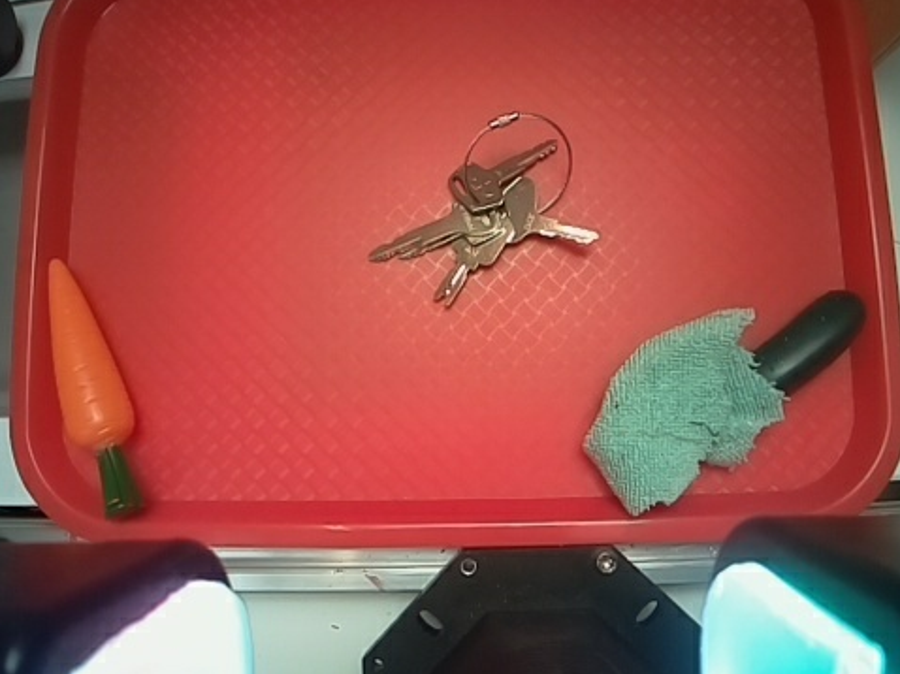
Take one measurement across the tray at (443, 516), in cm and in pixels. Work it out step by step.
Physical size ≈ 41.2 cm
Edges: (21, 244), (887, 220)
Size in the image = sqrt((887 - 21)^2 + (244 - 220)^2) = 866 px
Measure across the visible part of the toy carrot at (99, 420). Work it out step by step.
Physical size ≈ 12.3 cm
Edges: (69, 269), (118, 516)
Size in the image = sqrt((118 - 69)^2 + (516 - 269)^2) = 252 px
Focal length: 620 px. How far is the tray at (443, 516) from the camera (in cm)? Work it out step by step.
Distance = focal length * physical size / size in the image = 620 * 41.2 / 866 = 29.5 cm
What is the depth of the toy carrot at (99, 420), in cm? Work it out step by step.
Distance = focal length * physical size / size in the image = 620 * 12.3 / 252 = 30.3 cm
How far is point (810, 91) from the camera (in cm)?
29.6
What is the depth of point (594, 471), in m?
0.289
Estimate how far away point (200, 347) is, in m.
0.298
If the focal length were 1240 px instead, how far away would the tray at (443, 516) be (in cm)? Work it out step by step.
Distance = focal length * physical size / size in the image = 1240 * 41.2 / 866 = 59.0 cm
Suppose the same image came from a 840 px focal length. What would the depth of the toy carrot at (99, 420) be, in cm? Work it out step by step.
Distance = focal length * physical size / size in the image = 840 * 12.3 / 252 = 41.0 cm
